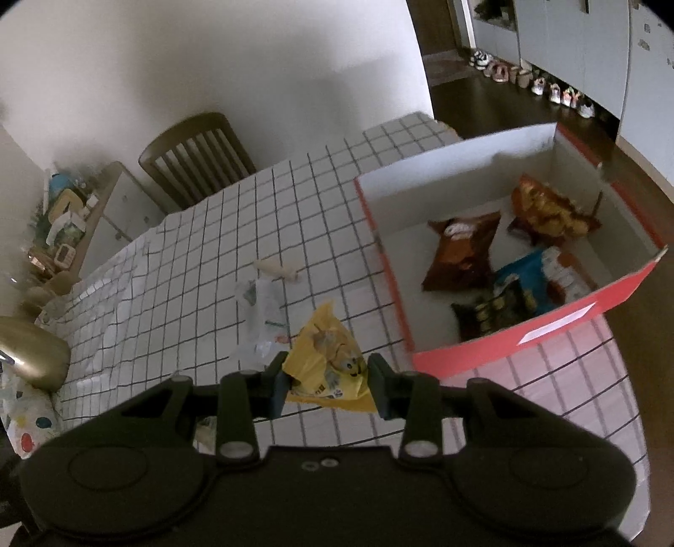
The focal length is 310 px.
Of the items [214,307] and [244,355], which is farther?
[214,307]

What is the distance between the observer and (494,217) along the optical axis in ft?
1.017

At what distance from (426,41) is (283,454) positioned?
3148mm

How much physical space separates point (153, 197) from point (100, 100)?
523mm

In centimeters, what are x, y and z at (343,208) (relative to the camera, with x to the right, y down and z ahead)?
(2.0, -11.6, 45.8)

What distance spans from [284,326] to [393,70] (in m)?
1.121

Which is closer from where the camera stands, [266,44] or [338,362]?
[338,362]

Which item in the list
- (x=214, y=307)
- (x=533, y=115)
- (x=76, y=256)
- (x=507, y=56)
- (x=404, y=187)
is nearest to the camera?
(x=404, y=187)

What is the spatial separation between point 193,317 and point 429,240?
0.360 metres

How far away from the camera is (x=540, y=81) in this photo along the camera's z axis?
1.469 meters

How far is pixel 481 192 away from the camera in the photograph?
0.359m

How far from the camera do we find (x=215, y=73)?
86.8 cm

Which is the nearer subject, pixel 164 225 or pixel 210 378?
pixel 210 378

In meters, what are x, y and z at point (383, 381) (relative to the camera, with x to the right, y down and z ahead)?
(0.018, 0.033, 0.105)

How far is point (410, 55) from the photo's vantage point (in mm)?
942

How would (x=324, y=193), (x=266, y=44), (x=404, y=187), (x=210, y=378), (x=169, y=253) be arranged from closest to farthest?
1. (x=404, y=187)
2. (x=210, y=378)
3. (x=324, y=193)
4. (x=169, y=253)
5. (x=266, y=44)

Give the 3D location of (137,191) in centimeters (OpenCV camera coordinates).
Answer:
(-81.4, -40.2, 109.9)

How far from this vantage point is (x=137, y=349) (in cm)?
46.6

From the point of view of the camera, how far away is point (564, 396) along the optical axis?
23.2cm

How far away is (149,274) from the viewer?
558mm

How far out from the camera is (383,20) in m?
0.810

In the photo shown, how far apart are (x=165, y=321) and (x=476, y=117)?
6.596ft

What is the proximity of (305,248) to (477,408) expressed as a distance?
0.389 m
